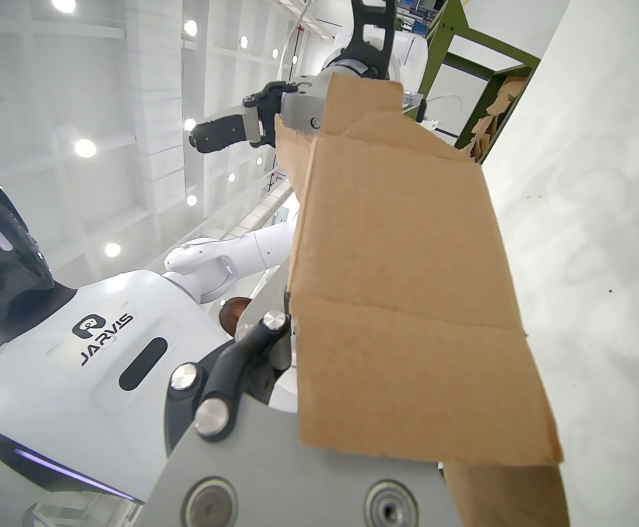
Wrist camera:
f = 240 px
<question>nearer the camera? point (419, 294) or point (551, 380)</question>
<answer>point (419, 294)</answer>
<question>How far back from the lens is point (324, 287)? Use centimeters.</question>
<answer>6.6 centimetres</answer>
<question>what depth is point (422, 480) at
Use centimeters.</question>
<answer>4.6 centimetres</answer>
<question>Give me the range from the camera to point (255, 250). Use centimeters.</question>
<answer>50.0 centimetres</answer>
